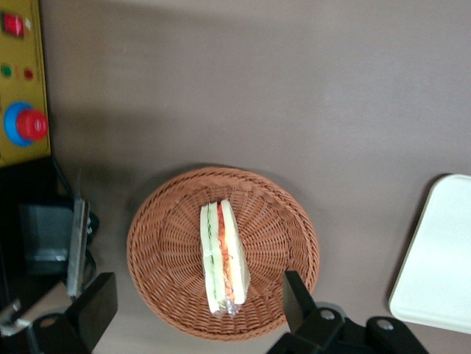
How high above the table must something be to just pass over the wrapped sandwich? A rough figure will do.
5 inches

